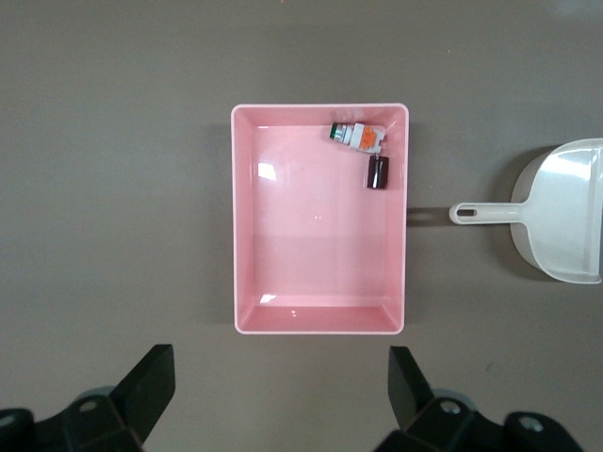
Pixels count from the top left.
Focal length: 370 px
[request] So how far away from us is the bin in this picture?
[reply] roughly 61.2 cm
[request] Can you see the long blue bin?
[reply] no
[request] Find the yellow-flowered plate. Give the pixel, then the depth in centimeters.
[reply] yellow-flowered plate not found
